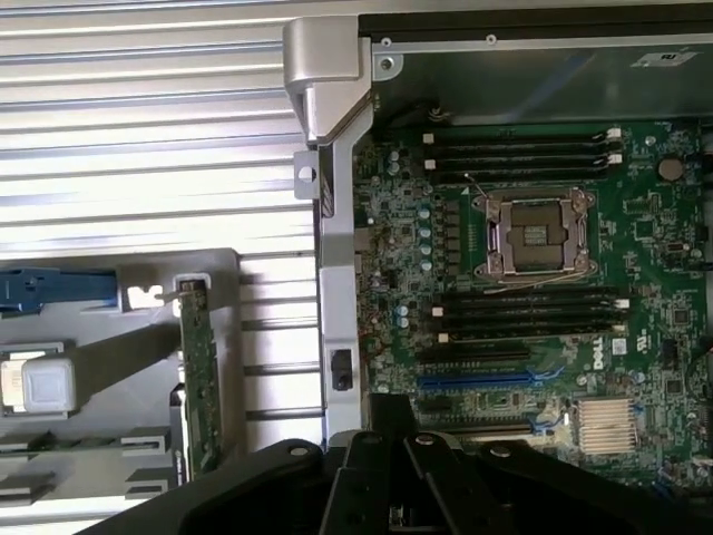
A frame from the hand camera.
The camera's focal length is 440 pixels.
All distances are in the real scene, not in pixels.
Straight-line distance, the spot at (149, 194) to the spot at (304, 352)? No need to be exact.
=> approx. 8 inches
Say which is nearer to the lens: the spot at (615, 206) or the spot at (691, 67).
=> the spot at (691, 67)
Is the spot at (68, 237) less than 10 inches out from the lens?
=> no
